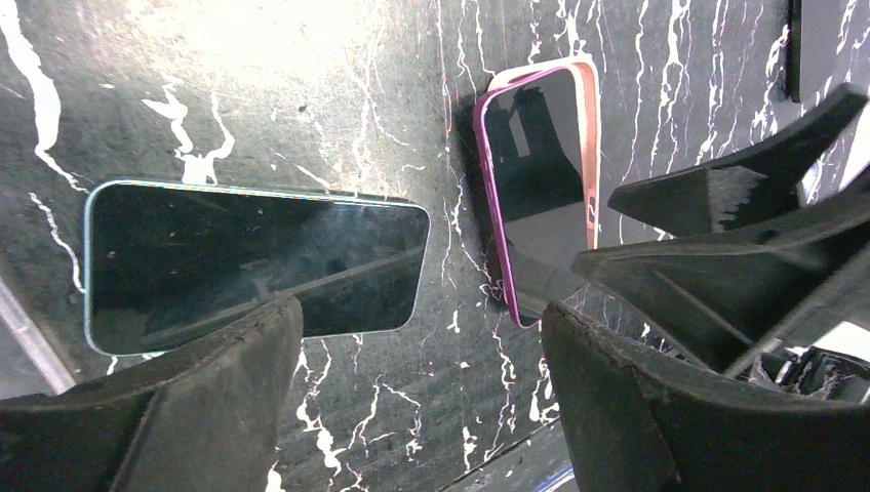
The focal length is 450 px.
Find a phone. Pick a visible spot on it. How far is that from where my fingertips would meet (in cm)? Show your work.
Where the fingertips would meet: pixel (419, 303), depth ≈ 14.9 cm
Phone: pixel (197, 250), depth ≈ 17.7 cm
Forward = object depth − fingertip depth = 17.7 − 14.9 = 2.8 cm
Right of the fingertips ≈ -9.0 cm
Down from the fingertips ≈ -1.8 cm
Total distance = √(forward² + right² + down²) = √(2.8² + (-9.0)² + (-1.8)²) = 9.6 cm
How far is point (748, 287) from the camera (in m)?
0.17
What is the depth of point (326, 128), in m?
0.20
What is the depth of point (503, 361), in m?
0.31
